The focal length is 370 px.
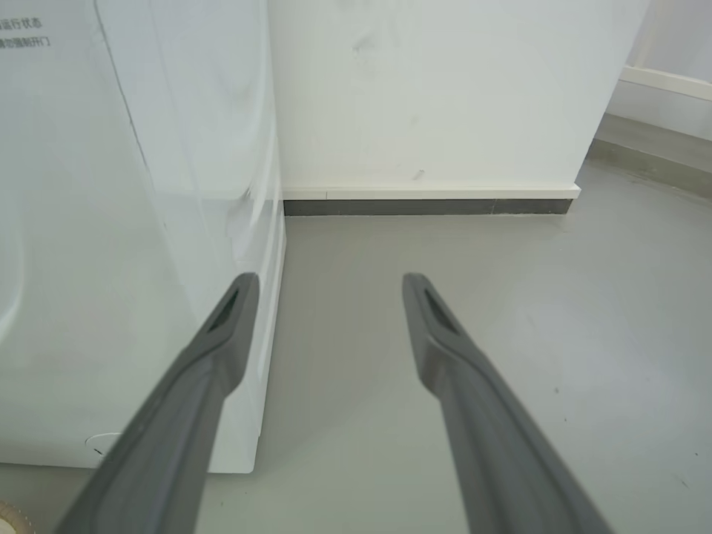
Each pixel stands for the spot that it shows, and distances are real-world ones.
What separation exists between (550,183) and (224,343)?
96.1cm

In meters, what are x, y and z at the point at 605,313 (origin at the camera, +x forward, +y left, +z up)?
(0.698, -0.453, -0.084)

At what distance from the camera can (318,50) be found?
67.3 centimetres

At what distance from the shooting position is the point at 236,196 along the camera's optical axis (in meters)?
0.349

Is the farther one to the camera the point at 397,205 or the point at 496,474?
the point at 397,205

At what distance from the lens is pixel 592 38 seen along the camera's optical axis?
27.41 inches

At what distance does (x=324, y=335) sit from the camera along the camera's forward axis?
0.628 meters

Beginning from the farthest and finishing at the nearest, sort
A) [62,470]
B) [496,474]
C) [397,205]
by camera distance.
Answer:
1. [397,205]
2. [62,470]
3. [496,474]

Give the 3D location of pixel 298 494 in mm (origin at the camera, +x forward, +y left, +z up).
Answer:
(435, 69, -273)

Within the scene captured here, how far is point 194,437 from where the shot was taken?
64 mm

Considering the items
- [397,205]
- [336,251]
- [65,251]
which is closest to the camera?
[65,251]

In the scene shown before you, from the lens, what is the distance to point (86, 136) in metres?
0.152

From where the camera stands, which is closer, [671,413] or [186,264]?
[186,264]

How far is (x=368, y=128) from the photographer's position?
0.773 meters

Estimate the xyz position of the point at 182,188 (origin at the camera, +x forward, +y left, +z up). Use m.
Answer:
(0.211, 0.104, 0.047)

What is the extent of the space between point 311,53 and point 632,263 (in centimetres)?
78.7

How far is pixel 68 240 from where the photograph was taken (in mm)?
187

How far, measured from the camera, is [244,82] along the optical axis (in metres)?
0.397

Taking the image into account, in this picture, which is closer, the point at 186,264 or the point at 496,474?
the point at 496,474

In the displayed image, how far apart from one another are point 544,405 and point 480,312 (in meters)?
0.185

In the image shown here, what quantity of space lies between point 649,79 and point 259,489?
1537 millimetres

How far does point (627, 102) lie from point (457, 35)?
0.956 m

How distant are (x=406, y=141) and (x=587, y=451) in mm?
624
